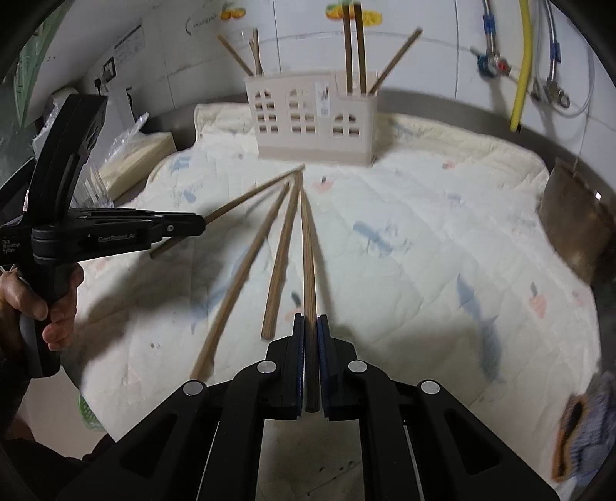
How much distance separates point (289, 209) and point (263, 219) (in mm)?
30

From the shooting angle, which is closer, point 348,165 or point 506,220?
point 506,220

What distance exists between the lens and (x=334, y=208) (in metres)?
0.243

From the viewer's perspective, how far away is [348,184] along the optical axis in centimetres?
27.9

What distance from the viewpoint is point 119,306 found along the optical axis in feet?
0.568

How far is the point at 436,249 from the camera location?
0.192 metres

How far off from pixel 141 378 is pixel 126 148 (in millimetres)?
536

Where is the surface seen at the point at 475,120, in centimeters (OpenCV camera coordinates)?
(28.9, -24.4, 27.4)

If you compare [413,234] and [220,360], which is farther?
[413,234]

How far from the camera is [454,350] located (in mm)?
126

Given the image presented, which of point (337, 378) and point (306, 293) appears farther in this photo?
point (306, 293)

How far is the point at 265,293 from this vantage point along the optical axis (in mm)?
174

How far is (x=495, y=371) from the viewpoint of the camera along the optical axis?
10.9 cm

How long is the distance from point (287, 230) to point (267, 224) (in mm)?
25

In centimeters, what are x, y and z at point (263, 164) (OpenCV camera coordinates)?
(-7.0, -15.5, 34.9)

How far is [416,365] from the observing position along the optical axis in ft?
0.410

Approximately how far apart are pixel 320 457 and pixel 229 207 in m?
0.253

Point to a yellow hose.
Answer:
[525, 66]
